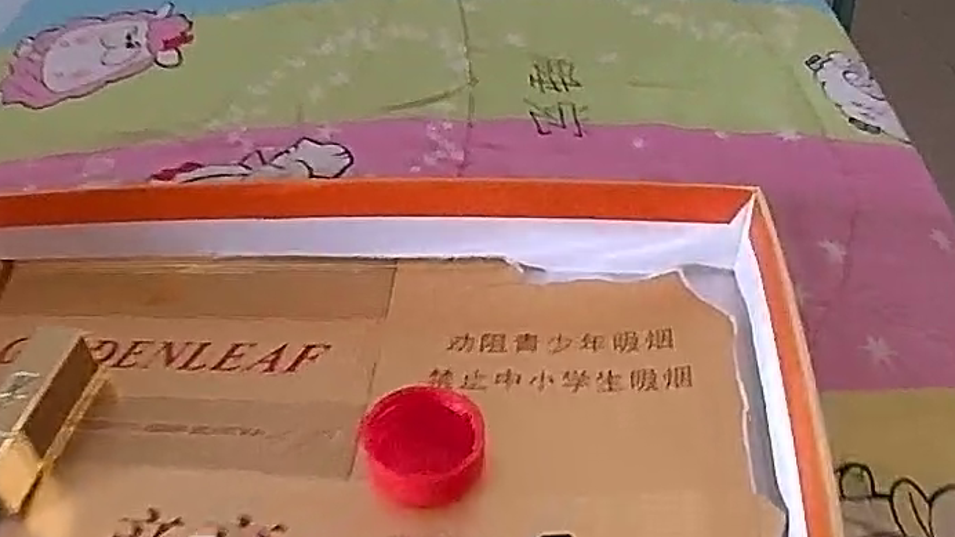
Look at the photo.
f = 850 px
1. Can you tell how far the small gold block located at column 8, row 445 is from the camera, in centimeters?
21.3 cm.
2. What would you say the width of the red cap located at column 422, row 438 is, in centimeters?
3.1 cm.
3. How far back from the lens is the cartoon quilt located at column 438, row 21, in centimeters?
39.1 cm.
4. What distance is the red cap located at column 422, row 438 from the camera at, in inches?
8.4 in.
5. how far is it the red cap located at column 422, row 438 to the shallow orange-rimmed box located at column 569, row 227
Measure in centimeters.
8.3 cm.
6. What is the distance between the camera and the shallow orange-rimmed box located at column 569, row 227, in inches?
9.8 in.
